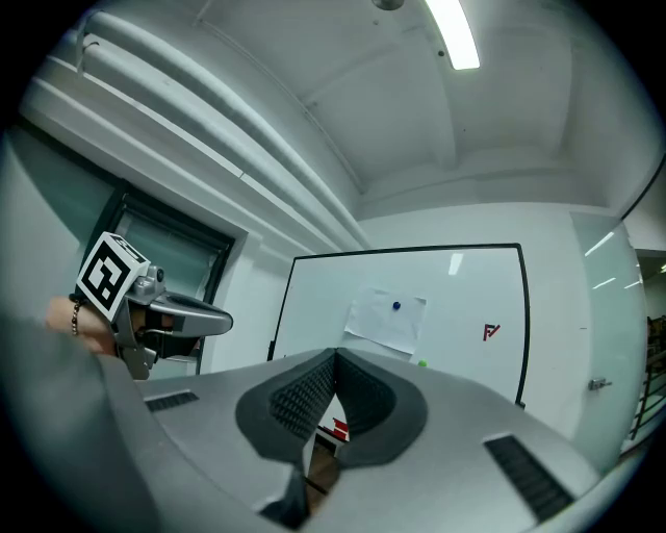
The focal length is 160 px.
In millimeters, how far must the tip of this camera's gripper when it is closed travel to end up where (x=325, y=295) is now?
706

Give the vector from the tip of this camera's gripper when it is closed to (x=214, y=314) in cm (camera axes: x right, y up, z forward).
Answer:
(-14.0, -0.5, 5.5)

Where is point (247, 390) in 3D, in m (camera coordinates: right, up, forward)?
(-0.033, -0.046, 0.046)

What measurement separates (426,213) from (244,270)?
5.829 feet

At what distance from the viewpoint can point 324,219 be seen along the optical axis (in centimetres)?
108.9

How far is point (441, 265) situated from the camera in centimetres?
54.8

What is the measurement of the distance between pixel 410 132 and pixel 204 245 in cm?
229.2

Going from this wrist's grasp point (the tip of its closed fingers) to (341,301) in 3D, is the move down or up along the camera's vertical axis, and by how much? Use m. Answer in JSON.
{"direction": "down", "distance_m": 0.107}

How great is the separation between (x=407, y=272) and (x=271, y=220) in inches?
39.91

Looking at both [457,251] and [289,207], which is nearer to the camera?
[457,251]

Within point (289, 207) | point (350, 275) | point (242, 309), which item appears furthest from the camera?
point (289, 207)

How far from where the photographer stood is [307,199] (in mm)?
956

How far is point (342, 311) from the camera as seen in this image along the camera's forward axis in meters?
0.717

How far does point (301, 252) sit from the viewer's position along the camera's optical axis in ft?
4.498

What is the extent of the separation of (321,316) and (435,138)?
6.979ft

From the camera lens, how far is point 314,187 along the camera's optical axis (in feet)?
2.619

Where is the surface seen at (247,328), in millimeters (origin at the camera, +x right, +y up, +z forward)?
(-608, -421, 972)

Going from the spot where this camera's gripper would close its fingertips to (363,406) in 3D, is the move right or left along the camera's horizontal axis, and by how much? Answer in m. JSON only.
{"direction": "right", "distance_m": 0.022}

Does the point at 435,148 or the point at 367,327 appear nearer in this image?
the point at 367,327

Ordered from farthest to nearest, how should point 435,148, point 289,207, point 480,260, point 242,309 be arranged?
point 435,148 → point 289,207 → point 242,309 → point 480,260

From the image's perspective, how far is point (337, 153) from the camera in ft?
5.414

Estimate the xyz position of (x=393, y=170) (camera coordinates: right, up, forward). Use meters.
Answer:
(0.806, 1.332, 1.865)

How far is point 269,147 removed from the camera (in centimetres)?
57.6

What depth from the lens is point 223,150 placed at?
22.02 inches

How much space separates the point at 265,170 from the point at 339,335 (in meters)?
0.922

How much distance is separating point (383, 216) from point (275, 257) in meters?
1.355

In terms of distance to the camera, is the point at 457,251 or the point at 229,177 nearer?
the point at 457,251
